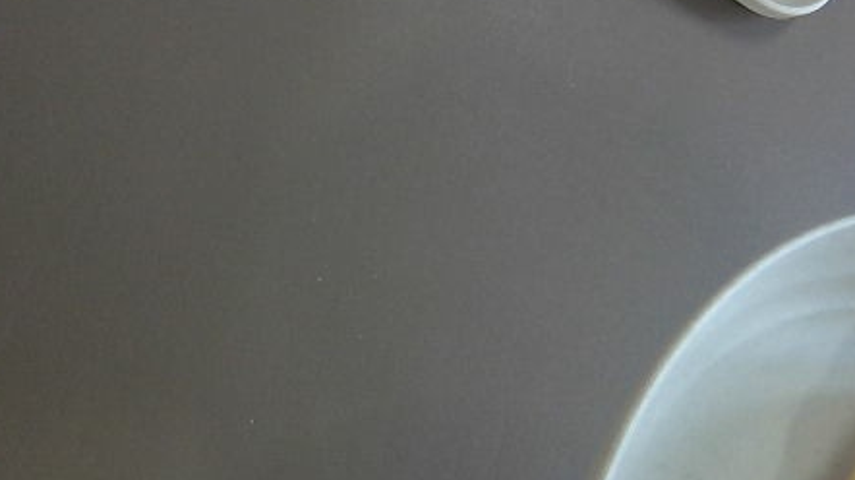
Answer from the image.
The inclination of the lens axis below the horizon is 66°.
